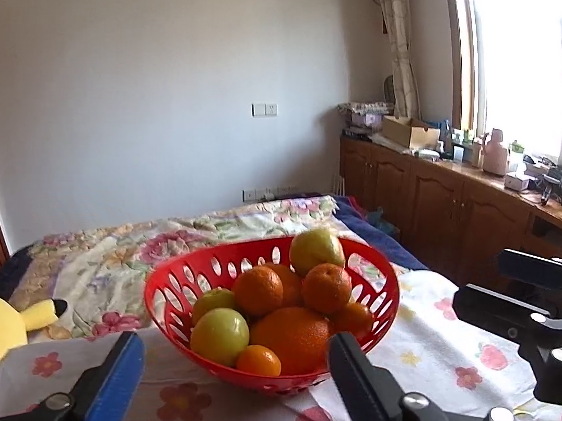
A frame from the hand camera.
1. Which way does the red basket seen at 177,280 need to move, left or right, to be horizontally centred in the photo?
right
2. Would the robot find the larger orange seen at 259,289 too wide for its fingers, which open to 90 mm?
no
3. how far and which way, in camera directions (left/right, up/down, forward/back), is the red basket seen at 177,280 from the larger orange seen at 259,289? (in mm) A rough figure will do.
left: 85 mm / up: 3 mm / forward: 58 mm
